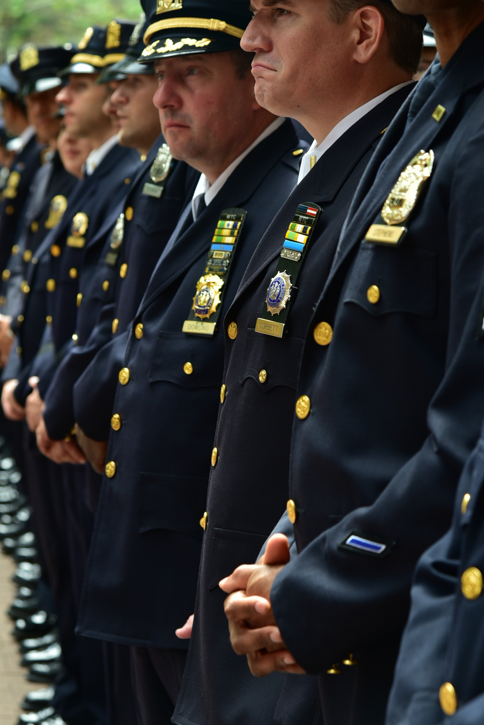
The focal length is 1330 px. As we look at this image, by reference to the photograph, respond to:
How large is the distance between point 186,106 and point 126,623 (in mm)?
1269

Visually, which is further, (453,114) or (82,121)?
(82,121)

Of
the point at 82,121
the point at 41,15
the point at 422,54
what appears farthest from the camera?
the point at 41,15

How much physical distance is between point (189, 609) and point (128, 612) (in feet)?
0.52

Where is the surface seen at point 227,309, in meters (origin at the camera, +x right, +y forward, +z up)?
(-0.03, 3.01, 0.12)

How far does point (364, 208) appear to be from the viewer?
7.03ft

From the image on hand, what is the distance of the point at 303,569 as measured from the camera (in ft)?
6.60

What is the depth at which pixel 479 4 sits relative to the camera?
2.06 m

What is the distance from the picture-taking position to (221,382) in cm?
307

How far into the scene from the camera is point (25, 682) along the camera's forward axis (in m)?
5.25

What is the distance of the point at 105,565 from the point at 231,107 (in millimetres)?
1173

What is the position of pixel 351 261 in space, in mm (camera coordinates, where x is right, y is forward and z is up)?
(175, 2110, 161)

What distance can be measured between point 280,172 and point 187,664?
1151mm

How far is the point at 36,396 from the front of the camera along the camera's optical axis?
4.70 m

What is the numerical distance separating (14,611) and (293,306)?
3803mm

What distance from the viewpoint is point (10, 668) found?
17.6 feet

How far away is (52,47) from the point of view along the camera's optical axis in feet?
21.5

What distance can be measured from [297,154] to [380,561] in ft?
4.82

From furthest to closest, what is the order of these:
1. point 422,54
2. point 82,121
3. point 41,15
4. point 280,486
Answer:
1. point 41,15
2. point 82,121
3. point 422,54
4. point 280,486

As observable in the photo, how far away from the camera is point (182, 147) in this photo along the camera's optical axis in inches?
127

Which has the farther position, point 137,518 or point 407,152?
point 137,518

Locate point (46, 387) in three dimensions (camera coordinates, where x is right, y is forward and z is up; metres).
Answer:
(-0.68, 4.65, -0.09)

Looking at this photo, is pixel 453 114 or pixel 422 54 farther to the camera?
pixel 422 54
